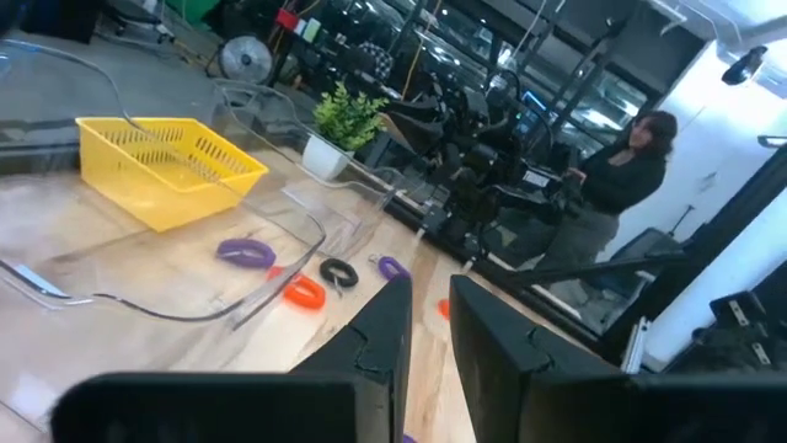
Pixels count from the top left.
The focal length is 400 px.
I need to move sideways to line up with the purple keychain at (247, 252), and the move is 168 millimetres left.
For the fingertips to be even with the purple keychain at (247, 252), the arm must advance 289 millimetres.
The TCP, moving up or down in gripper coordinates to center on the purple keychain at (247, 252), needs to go 116 millimetres down.
